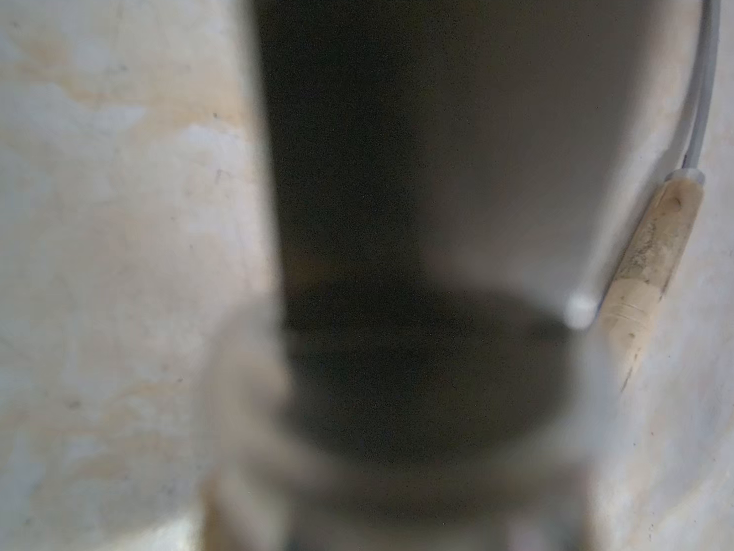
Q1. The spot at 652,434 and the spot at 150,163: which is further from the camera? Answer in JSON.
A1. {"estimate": "spot at 652,434"}

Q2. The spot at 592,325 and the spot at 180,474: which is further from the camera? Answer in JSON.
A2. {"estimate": "spot at 592,325"}

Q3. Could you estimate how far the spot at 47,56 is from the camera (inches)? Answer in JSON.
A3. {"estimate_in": 3}

